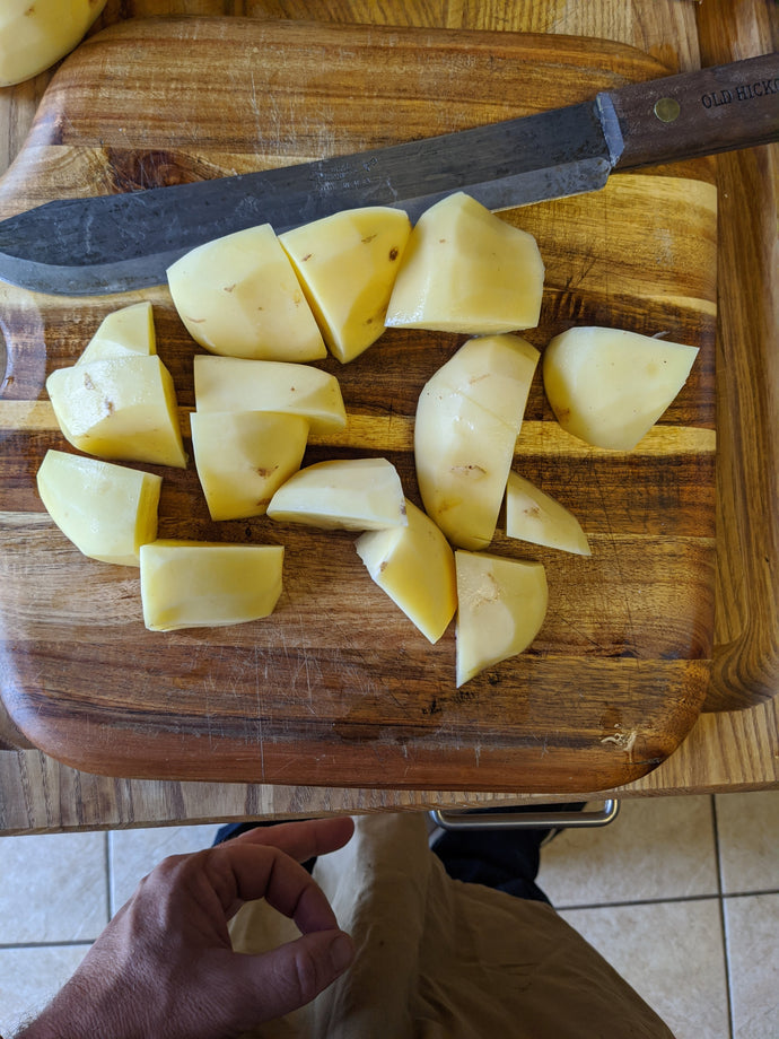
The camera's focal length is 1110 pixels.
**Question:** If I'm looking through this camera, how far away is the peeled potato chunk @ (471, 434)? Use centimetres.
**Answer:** 43.0

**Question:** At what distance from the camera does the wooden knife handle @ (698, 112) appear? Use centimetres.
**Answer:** 43.8

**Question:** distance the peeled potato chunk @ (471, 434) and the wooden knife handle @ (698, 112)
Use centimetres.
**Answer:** 15.7

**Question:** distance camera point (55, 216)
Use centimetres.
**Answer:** 43.3

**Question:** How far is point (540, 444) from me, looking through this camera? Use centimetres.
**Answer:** 45.0

